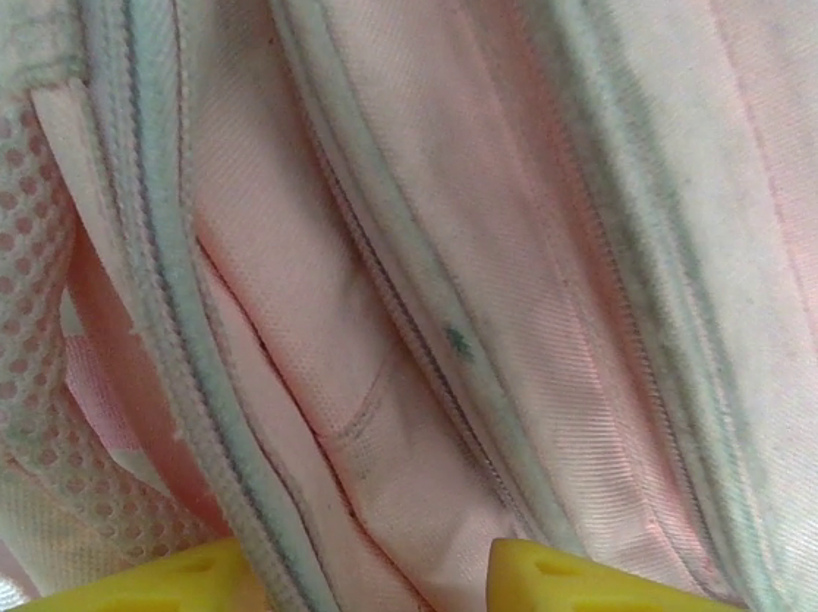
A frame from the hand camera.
claw alignment to the bag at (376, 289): Left 0.000 m and up 0.042 m.
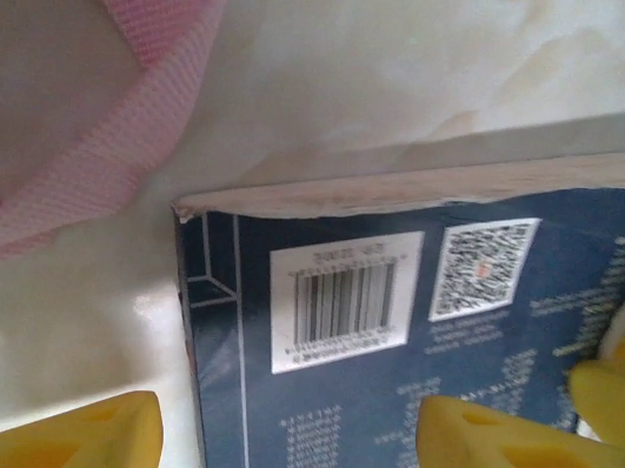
claw alignment to the pink fabric at (164, 4): Left 0.019 m and up 0.075 m.
